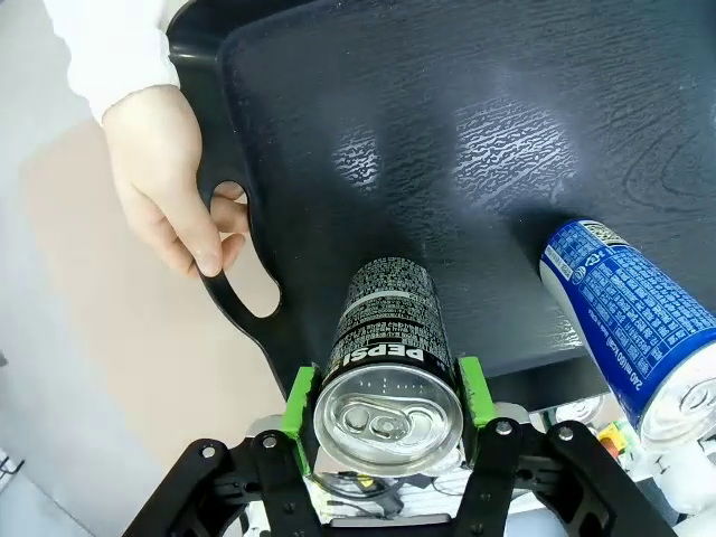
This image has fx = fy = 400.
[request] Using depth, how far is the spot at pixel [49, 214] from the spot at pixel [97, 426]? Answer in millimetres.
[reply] approx 420 millimetres
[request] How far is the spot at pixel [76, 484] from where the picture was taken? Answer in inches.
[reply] 29.5 inches.
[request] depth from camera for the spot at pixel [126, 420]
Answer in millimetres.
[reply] It's 604 millimetres away.
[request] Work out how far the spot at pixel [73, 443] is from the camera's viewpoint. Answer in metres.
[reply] It's roughly 0.673 metres from the lens.
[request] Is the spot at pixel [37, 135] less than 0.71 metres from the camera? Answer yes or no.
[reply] Yes
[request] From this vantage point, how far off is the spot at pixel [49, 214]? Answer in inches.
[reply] Approximately 17.6 inches.
